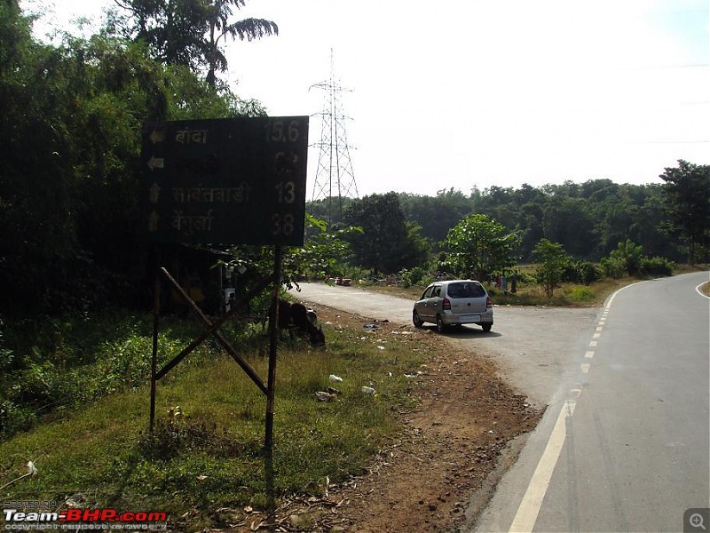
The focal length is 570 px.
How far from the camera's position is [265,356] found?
413 inches

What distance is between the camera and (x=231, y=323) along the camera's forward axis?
14.0 m

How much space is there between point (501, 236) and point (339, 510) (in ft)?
92.7

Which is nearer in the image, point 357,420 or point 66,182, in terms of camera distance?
point 357,420

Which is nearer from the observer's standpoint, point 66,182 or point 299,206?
point 299,206

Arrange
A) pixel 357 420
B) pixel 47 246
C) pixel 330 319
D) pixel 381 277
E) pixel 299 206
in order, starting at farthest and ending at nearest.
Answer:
pixel 381 277 > pixel 330 319 > pixel 47 246 > pixel 357 420 > pixel 299 206

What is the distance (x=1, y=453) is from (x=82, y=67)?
26.6 feet

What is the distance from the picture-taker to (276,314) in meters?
5.75

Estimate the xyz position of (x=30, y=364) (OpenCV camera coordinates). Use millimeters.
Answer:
(-4978, 1505, 8727)

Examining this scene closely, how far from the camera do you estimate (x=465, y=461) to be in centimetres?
580

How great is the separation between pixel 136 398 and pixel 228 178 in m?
3.60

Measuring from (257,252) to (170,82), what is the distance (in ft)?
17.3

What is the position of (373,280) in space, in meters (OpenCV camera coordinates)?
(1.50, 1.13, 46.91)

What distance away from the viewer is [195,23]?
24.5 meters

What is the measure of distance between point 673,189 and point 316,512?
76.6m

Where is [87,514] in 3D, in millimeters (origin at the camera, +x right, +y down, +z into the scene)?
(-2007, 1861, 4266)

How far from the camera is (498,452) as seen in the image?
6.07 m

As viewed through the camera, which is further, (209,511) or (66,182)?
(66,182)

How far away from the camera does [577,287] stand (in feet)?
118

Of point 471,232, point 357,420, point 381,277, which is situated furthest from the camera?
point 381,277

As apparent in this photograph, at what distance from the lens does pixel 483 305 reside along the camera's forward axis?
55.5 ft

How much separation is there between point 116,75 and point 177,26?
14.3 metres

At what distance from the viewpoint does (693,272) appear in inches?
2773
